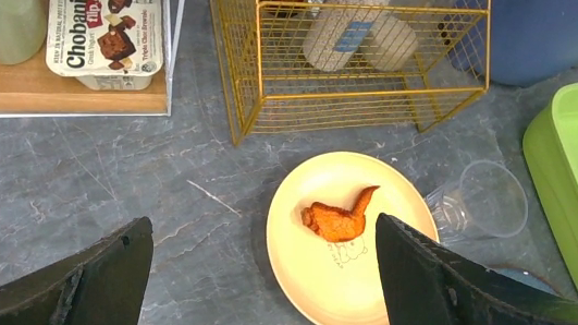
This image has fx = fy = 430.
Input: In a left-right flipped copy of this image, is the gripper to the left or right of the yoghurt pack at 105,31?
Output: left
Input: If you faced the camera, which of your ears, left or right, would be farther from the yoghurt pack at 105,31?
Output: left
